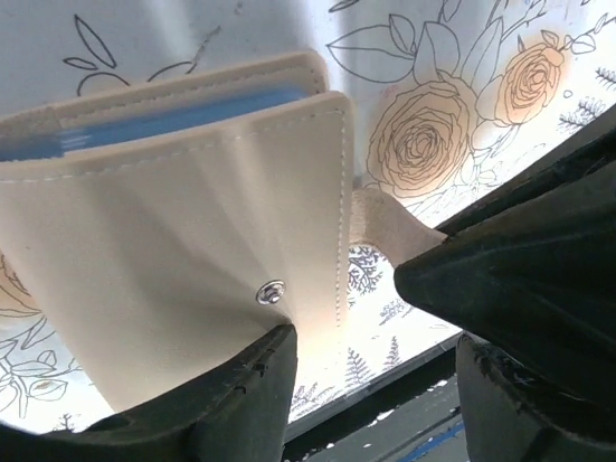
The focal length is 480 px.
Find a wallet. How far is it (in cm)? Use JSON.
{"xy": [170, 211], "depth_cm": 9.9}
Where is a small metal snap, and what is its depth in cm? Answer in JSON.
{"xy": [269, 295], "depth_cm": 13.5}
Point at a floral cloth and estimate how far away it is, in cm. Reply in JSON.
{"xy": [473, 77], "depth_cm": 14.1}
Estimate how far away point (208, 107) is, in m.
0.105
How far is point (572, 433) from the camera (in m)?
0.066
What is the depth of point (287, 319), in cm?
14.8
